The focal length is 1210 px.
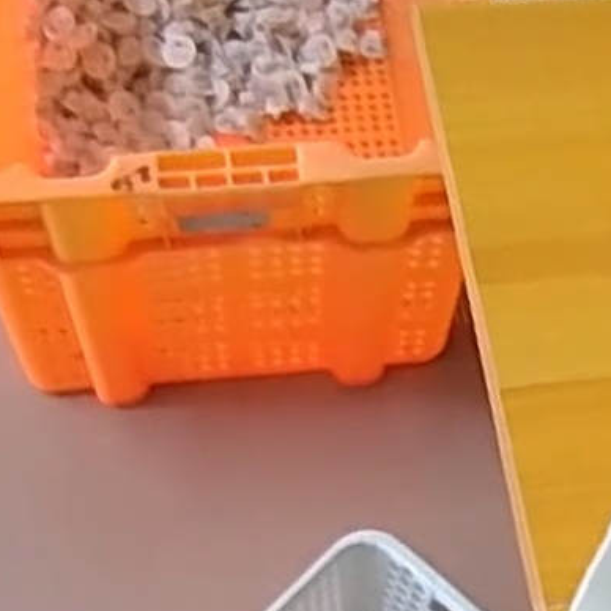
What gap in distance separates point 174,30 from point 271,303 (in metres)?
0.362

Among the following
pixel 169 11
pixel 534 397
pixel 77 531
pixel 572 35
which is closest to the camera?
pixel 534 397

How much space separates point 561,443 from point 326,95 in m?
0.788

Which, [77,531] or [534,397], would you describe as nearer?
[534,397]

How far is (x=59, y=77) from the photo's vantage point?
44.85 inches

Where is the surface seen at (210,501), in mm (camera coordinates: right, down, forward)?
(-80, 166, 1044)

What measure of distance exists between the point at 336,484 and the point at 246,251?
263mm

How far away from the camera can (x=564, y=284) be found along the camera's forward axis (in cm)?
49.1

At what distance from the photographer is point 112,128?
114.2 centimetres

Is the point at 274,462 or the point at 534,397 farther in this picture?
the point at 274,462

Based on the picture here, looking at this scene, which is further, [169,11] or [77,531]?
[169,11]

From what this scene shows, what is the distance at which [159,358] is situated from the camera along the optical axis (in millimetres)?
977

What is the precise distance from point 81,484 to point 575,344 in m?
0.635

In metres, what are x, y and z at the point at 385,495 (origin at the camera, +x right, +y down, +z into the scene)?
(0.069, 0.164, 1.053)

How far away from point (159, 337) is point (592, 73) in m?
0.490

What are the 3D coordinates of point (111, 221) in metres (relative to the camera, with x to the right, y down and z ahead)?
(-0.130, -0.057, 0.816)

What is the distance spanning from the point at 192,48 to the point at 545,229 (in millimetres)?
739

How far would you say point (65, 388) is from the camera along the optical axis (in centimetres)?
100.4

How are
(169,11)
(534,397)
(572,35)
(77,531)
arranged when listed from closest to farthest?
1. (534,397)
2. (572,35)
3. (77,531)
4. (169,11)

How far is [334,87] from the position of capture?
118.9cm

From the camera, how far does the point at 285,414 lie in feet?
3.438

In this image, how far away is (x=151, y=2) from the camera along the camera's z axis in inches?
46.19

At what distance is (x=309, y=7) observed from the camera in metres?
1.220
